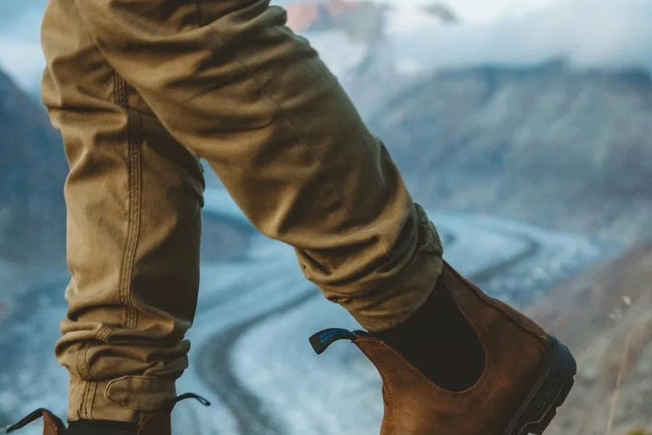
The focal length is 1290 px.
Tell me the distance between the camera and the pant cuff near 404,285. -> 1093 mm
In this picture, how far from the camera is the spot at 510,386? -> 1165 mm
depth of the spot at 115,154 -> 1169 mm
